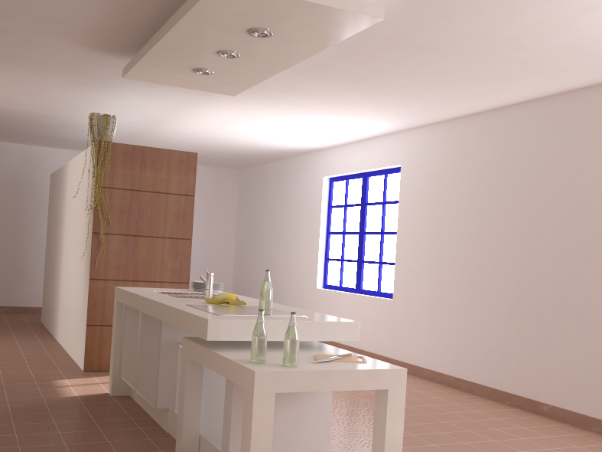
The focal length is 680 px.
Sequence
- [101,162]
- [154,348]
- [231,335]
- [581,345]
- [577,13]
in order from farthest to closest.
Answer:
[101,162], [581,345], [154,348], [577,13], [231,335]

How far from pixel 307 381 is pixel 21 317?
7698 mm

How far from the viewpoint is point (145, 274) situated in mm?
6002

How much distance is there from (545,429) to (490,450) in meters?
0.86

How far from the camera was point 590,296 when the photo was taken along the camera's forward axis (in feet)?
16.3

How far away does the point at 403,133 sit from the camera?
7.25m

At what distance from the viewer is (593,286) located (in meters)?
4.96

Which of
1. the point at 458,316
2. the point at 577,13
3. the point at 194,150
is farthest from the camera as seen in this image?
the point at 194,150

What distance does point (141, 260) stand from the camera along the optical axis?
5.99 meters

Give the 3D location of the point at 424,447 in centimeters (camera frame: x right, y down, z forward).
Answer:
(75, 135, 412)

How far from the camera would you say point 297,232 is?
9327mm

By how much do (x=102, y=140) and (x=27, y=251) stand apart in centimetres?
491

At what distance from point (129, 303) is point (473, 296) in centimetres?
310

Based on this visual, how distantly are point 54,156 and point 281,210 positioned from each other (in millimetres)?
3527

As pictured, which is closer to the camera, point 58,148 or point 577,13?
point 577,13

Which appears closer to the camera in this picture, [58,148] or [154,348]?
[154,348]

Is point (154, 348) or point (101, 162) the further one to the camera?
point (101, 162)

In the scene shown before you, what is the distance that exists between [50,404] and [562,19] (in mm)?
3981

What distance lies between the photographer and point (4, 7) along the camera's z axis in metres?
4.08

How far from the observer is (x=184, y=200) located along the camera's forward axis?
6.17 metres

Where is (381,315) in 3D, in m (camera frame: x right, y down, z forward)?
(0.87, 0.97, 7.36)

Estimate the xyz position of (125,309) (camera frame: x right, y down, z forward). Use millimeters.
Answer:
(-1271, 607, 4859)

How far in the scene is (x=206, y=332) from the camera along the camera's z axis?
3.12 m
